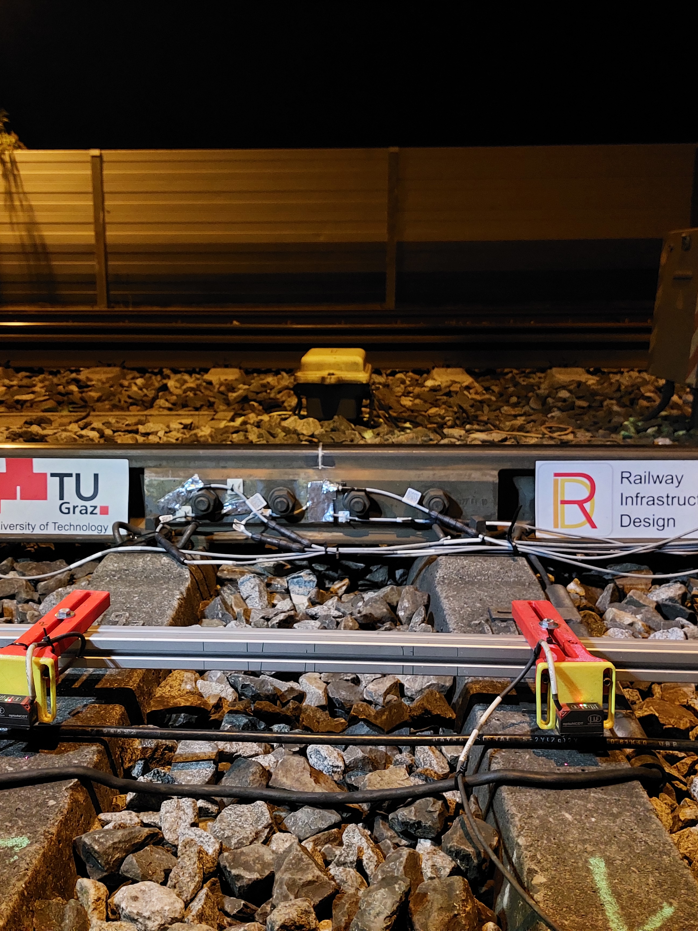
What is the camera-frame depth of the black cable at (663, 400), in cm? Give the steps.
Opposite edges: (673, 381), (646, 422)
Actual size across the line of sight ≈ 17.4 cm
Size in the image = √((673 - 646)² + (422 - 381)²) = 49 px
Focal length ≈ 860 px
Depth = focal length · actual size / size in the image = 860 · 17.4 / 49 = 305.4 cm
